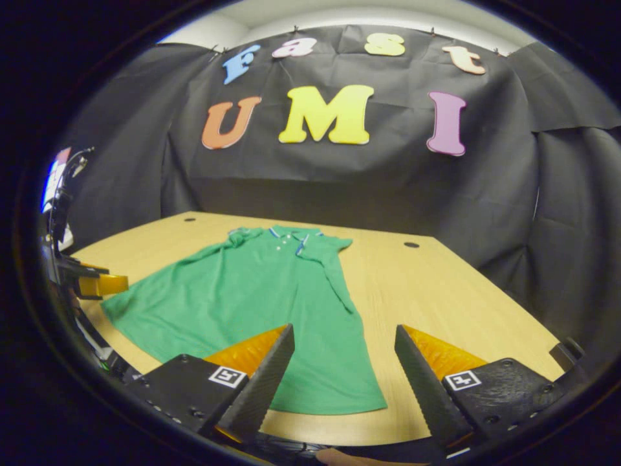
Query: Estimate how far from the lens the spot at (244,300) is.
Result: Roughly 11.5 inches
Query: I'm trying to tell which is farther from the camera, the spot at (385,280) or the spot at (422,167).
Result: The spot at (422,167)
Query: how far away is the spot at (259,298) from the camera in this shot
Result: Roughly 11.9 inches
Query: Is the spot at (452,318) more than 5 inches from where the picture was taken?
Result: Yes
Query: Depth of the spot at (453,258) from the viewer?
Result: Roughly 19.4 inches
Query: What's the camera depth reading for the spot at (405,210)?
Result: Roughly 28.2 inches
